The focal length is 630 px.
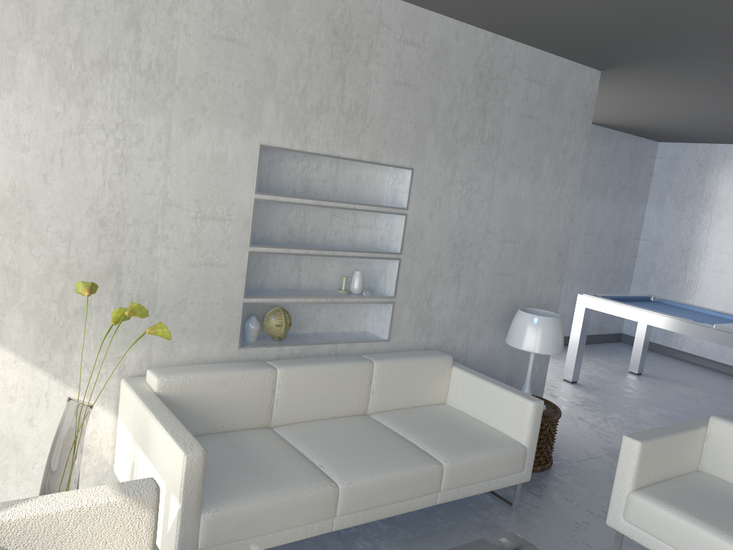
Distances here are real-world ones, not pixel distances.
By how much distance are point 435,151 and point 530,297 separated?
1.33 m

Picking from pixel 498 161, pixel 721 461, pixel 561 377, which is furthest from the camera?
pixel 561 377

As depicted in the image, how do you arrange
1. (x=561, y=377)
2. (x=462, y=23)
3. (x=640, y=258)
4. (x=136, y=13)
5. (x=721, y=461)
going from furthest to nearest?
(x=640, y=258) > (x=561, y=377) > (x=462, y=23) > (x=721, y=461) > (x=136, y=13)

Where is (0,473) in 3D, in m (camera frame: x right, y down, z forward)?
(-1.49, 0.81, 2.58)

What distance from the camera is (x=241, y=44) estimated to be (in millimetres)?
2812

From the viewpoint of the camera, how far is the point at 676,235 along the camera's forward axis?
748 cm

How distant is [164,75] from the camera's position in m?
2.65

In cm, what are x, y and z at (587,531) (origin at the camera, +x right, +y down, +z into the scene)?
(110, 128, 316)

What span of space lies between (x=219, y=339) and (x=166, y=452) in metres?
0.83

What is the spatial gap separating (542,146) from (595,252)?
12.1ft

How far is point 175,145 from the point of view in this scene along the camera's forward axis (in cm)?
273

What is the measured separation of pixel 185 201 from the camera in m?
2.80

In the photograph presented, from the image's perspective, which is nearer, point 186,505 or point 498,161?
point 186,505

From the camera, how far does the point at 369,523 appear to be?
2966 mm

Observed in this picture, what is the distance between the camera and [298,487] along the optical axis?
8.04 ft

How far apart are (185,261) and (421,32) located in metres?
1.72

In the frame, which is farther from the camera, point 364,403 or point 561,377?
point 561,377

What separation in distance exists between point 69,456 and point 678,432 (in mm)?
2643

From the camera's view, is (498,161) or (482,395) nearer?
(482,395)

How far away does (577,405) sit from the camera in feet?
17.0

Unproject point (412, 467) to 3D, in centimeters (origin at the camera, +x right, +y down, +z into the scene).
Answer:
(20, 84, 277)

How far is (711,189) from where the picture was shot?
7.17 m

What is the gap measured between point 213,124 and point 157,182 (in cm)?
36
